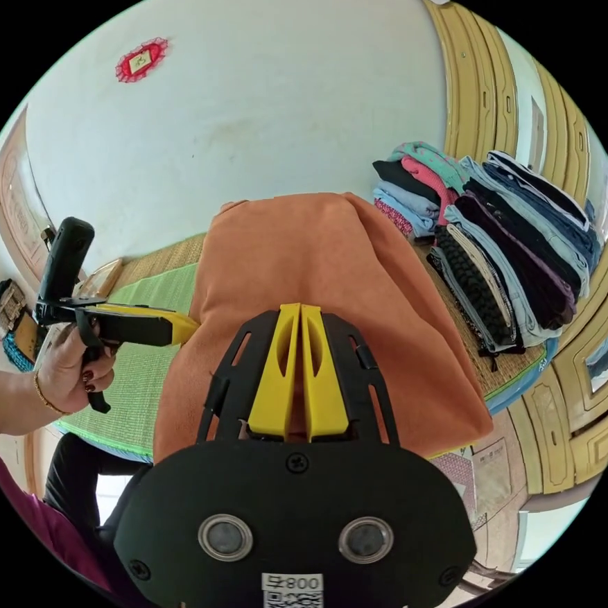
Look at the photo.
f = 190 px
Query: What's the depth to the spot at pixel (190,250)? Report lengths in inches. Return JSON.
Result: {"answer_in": 33.4}
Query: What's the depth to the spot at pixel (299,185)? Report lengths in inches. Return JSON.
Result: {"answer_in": 35.4}
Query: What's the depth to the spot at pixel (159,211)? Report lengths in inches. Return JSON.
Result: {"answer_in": 31.6}
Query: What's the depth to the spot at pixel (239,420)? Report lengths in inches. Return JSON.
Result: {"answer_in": 2.3}
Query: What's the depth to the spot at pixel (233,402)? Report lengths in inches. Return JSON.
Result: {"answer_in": 2.5}
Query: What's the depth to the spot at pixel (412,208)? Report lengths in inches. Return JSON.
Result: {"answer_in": 25.8}
